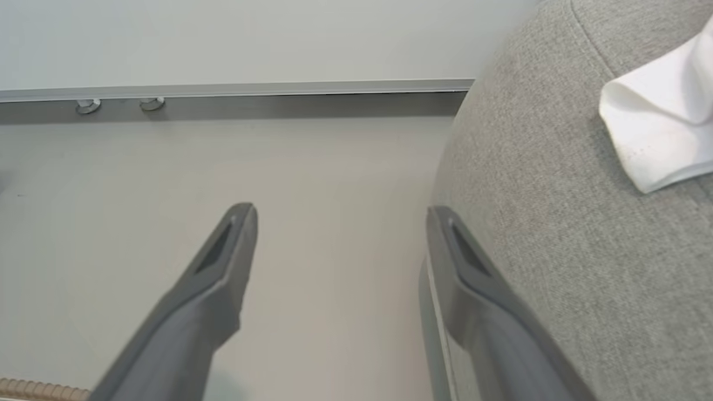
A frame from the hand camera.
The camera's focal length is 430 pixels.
<question>What's the camera depth reading for the spot at (702, 290)? No need to be exact.</question>
<answer>5 inches</answer>
<question>Say how far the spot at (131, 20) is from the spot at (694, 37). No need to be exact.</question>
<answer>21 inches</answer>
<question>How much distance separates the camera from the spot at (131, 20)? No need to be exact.</question>
<answer>19 inches</answer>
<question>Which is further into the scene, the spot at (397, 134) or the spot at (68, 316)?</question>
<answer>The spot at (397, 134)</answer>
